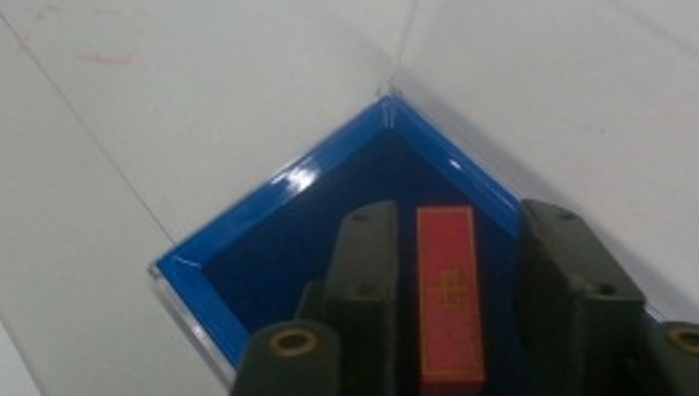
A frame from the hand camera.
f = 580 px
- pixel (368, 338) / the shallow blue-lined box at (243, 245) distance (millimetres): 86
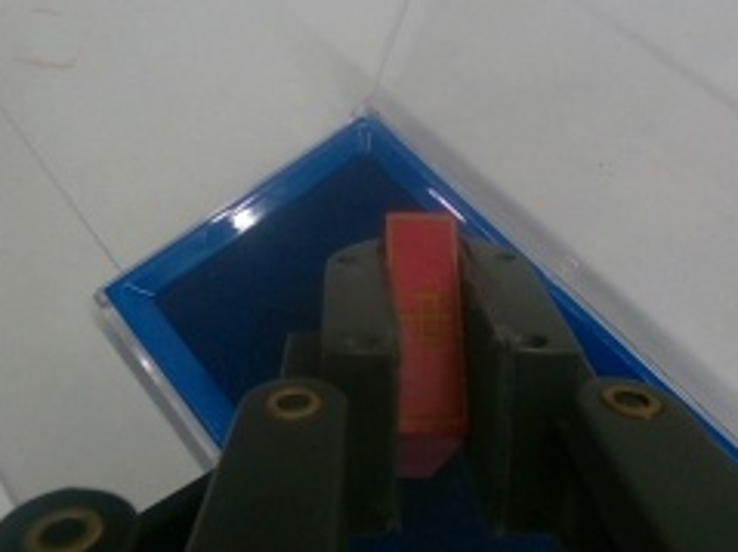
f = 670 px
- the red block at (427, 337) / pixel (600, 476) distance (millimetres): 35
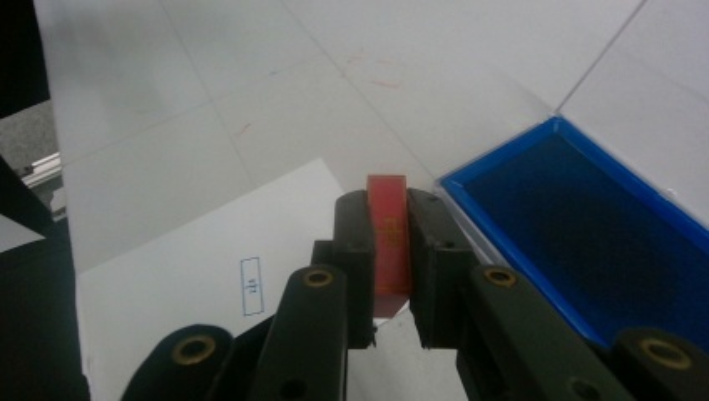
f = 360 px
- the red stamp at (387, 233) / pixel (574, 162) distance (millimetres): 144
